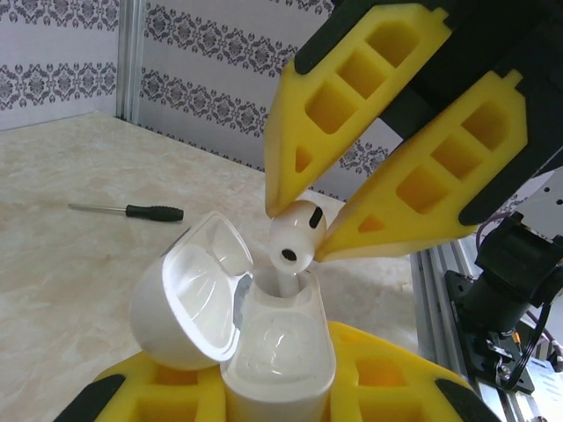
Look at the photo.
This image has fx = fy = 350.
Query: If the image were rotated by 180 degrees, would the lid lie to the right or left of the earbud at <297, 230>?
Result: right
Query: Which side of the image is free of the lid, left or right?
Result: right
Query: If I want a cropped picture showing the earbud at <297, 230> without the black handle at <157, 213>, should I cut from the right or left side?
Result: left
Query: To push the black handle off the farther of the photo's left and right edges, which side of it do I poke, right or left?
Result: left
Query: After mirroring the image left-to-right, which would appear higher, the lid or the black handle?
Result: the black handle
